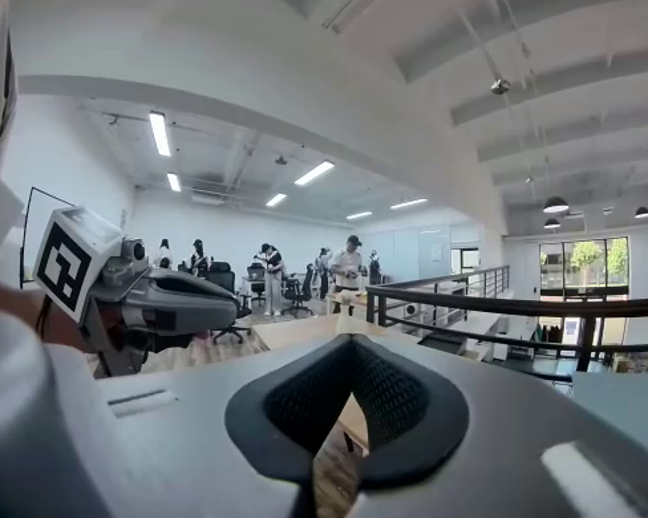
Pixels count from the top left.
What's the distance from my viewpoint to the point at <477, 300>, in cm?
99.1cm
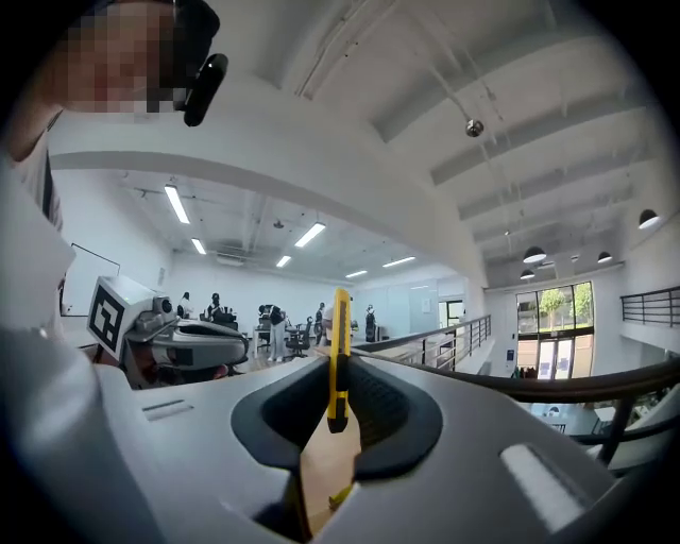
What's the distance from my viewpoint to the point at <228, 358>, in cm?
15.4cm
